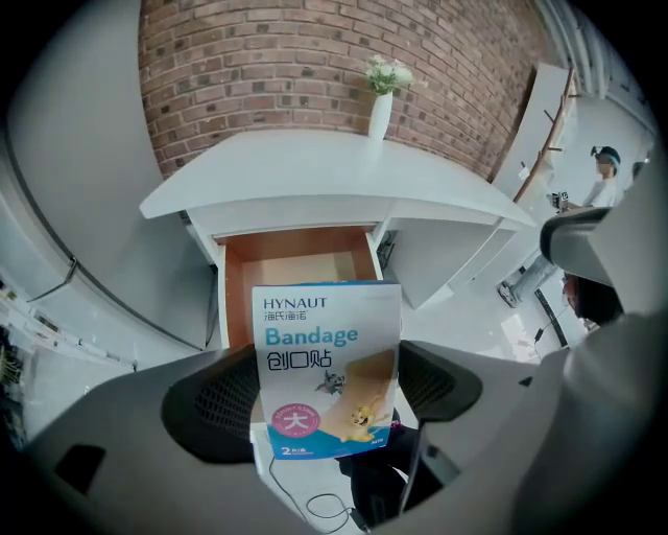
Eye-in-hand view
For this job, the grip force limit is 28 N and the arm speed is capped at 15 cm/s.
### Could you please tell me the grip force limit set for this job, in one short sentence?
The grip force limit is 28 N.

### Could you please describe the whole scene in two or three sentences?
A robotic gripper with dark pads is in front of a white desk that has an open drawer with a wood-coloured interior, and a blue and white HYNAUT bandage box is between the pads. A white vase of pale flowers stands on the desk against a brick wall. On the right, a person wearing a light top and something on their head is in the background.

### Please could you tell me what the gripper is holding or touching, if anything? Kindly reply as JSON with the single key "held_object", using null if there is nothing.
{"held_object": "bandage box"}

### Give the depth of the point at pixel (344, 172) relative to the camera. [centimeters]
Roughly 18.5 cm from the viewpoint.

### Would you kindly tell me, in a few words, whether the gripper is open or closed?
Partly open, around an object.

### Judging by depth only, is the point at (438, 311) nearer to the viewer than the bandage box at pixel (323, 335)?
no

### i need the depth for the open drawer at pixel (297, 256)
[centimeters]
37.3 cm, roughly.

